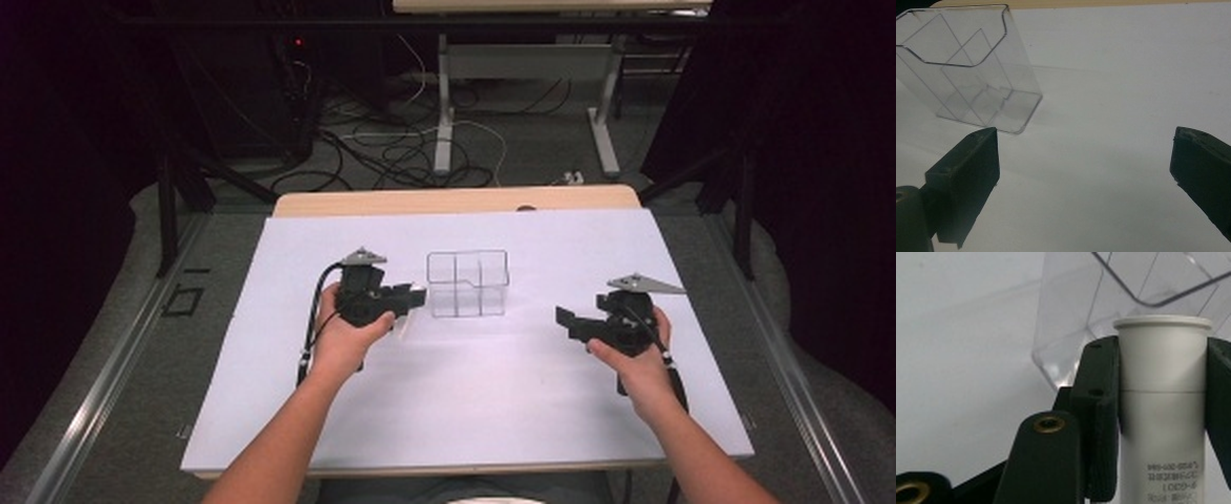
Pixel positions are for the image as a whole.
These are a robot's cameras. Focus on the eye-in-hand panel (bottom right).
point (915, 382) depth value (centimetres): 20.6
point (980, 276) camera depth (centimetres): 24.9
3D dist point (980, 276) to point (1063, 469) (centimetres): 21.0
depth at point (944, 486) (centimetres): 6.8
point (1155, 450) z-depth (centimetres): 9.1
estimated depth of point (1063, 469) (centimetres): 6.2
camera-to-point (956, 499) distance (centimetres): 7.0
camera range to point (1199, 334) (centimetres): 9.1
